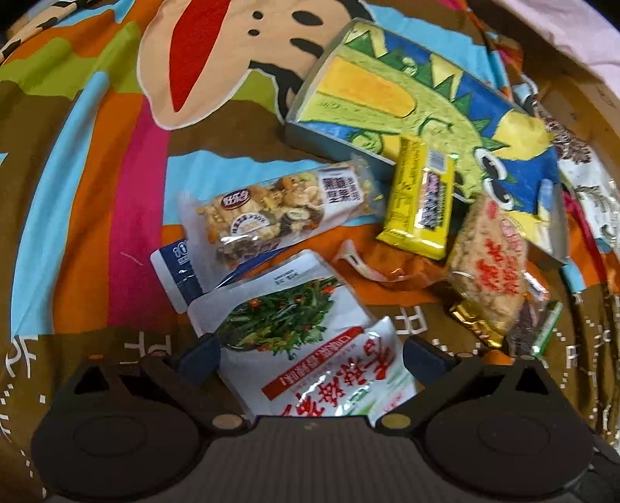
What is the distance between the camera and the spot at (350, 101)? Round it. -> 28 cm
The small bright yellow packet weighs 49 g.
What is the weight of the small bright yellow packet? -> 49 g
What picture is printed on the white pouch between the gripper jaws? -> It shows a pile of green vegetables with red bits.
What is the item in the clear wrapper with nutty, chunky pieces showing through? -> A wrapped nut snack bar
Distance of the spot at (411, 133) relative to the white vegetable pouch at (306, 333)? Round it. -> 25 cm
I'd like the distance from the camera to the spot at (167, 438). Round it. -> 5 cm
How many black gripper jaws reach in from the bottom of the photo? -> Two black gripper jaws are visible.
